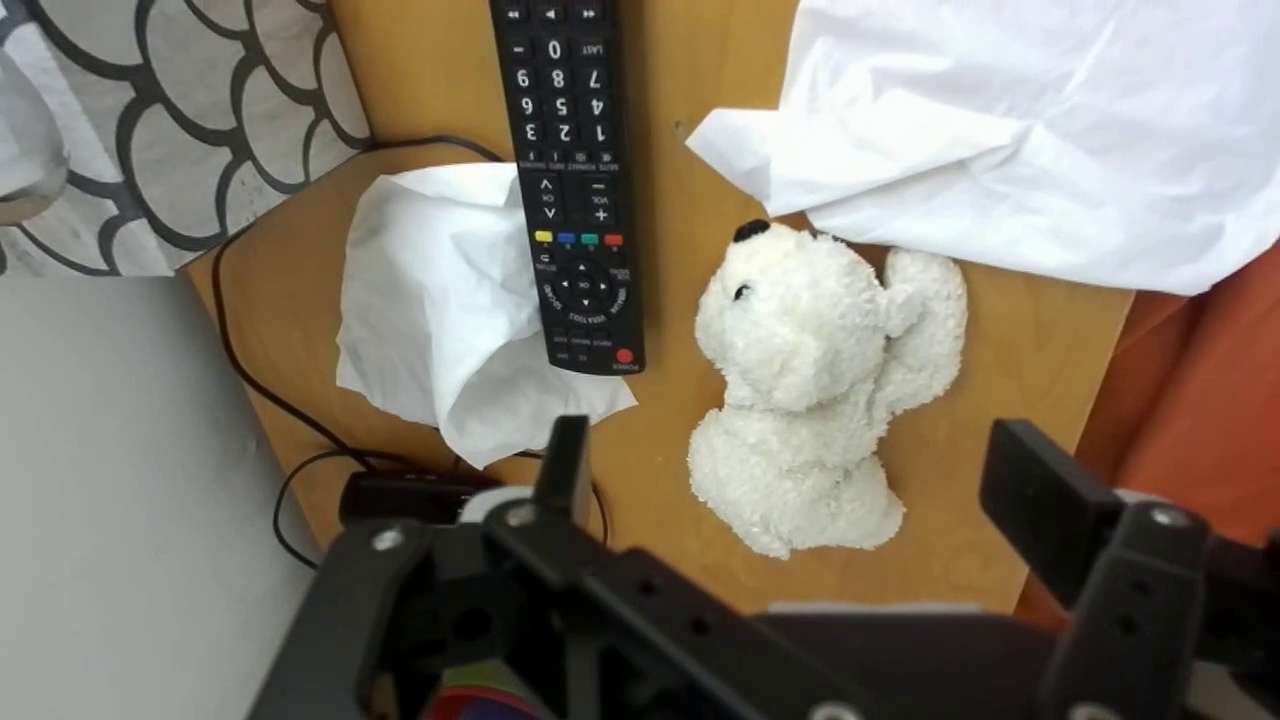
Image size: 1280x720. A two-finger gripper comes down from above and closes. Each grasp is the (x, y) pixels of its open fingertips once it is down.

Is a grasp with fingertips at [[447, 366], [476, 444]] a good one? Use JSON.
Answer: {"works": false, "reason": "finger_hits_object"}

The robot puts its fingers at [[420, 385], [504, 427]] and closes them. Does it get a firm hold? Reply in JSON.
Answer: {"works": true}

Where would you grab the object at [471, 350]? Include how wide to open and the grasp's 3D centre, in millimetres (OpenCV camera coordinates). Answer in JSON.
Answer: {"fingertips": [[388, 324], [512, 394]], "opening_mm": 64, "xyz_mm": [-88, -1, 335]}

